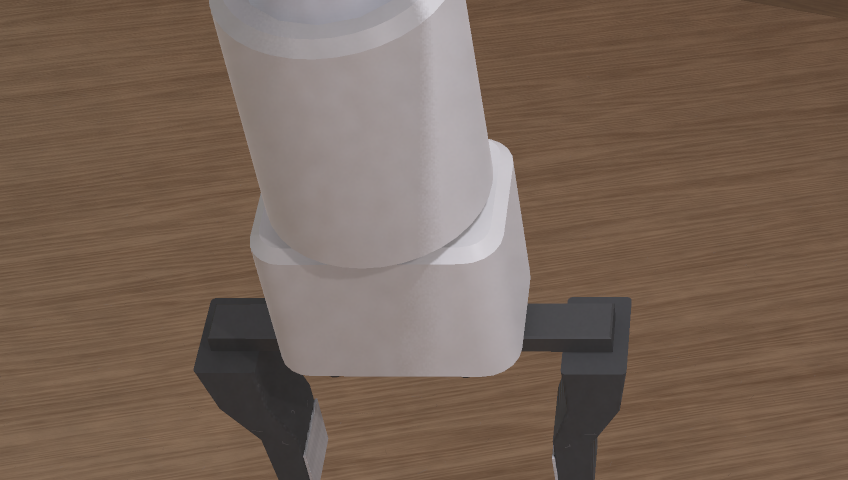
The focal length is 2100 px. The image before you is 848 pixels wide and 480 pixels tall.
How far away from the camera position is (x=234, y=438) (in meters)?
2.402

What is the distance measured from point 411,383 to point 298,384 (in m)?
1.924

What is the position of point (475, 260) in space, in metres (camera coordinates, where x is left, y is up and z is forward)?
(-0.012, -0.005, 0.496)

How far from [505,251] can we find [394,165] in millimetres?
48

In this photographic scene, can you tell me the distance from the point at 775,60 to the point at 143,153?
3.337 feet

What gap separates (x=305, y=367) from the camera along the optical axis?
20.95 inches

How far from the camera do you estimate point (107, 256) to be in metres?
2.796

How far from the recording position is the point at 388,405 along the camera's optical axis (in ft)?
8.066

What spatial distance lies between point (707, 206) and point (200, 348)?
238.1cm

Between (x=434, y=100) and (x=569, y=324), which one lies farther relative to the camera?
(x=569, y=324)

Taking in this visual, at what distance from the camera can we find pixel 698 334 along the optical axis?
2.590m

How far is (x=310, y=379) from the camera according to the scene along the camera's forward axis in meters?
2.513

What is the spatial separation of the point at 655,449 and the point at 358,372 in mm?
1869

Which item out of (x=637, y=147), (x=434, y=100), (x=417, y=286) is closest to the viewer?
(x=434, y=100)

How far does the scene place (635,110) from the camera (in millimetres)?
3179

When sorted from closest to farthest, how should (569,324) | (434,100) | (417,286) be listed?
(434,100)
(417,286)
(569,324)

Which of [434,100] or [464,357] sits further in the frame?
[464,357]

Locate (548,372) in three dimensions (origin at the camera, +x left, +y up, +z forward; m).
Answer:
(-0.149, -0.159, 2.517)

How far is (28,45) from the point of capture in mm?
3447

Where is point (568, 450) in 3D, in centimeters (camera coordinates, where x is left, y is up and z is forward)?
(-3.9, -5.6, 56.2)

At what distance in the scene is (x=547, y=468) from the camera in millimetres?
2338

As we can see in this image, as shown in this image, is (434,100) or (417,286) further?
(417,286)

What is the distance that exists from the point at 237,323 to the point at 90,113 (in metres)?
2.698
